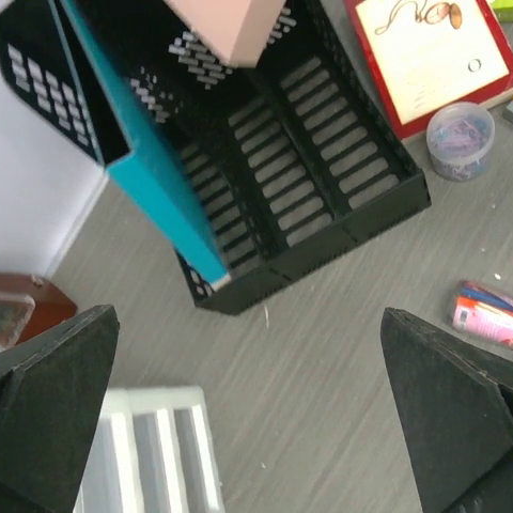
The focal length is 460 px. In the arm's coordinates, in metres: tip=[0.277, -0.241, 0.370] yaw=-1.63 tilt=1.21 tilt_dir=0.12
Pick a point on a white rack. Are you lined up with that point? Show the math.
White rack: pixel (151, 449)
Where the gripper would land if lowered vertically: (406, 370)
Offset right in the image: about -0.225 m
Offset up in the image: about -0.071 m
Image right, in the arm's axes = (cos(yaw), sin(yaw)) = (cos(-1.63), sin(-1.63)) = (-0.059, -0.998)
Image up, in the arm's axes = (-sin(yaw), cos(yaw)) = (0.998, -0.059)
Move = offset right * image right + offset up * image up = -0.225 * (-0.059, -0.998) + (-0.071) * (0.998, -0.059) = (-0.058, 0.229) m
New position = tip + move = (0.277, -0.241) + (-0.058, 0.229) = (0.219, -0.012) m
Distance to move = sqrt((-0.058)^2 + 0.229^2) = 0.236 m
Lined up (within 0.02 m)? 0.236 >= 0.02, so no
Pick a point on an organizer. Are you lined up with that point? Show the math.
Organizer: pixel (305, 181)
Where the gripper would land if lowered vertically: (406, 370)
Offset right in the image: about -0.092 m
Offset up in the image: about 0.220 m
Image right, in the arm's axes = (cos(yaw), sin(yaw)) = (cos(-1.63), sin(-1.63)) = (-0.059, -0.998)
Image up, in the arm's axes = (-sin(yaw), cos(yaw)) = (0.998, -0.059)
Move = offset right * image right + offset up * image up = -0.092 * (-0.059, -0.998) + 0.220 * (0.998, -0.059) = (0.225, 0.079) m
New position = tip + move = (0.277, -0.241) + (0.225, 0.079) = (0.502, -0.162) m
Distance to move = sqrt(0.225^2 + 0.079^2) = 0.238 m
Lined up (within 0.02 m)? 0.238 >= 0.02, so no
